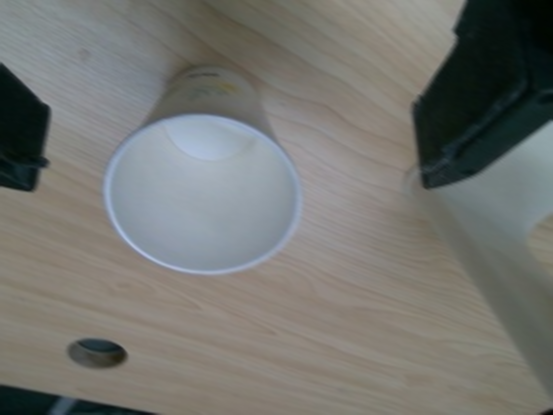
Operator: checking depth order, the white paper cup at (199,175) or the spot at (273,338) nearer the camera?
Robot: white paper cup at (199,175)
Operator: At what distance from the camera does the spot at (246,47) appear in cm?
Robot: 18.2
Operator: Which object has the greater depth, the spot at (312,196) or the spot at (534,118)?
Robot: spot at (312,196)
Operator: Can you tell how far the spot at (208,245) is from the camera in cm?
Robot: 16.7
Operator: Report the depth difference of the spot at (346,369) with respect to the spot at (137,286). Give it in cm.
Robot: 10.7
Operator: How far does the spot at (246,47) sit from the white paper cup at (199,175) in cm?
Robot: 7.0
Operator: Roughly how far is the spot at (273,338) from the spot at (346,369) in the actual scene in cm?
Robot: 10.0
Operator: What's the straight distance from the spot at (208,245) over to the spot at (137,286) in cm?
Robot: 13.8
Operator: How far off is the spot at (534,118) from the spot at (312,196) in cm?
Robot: 18.3
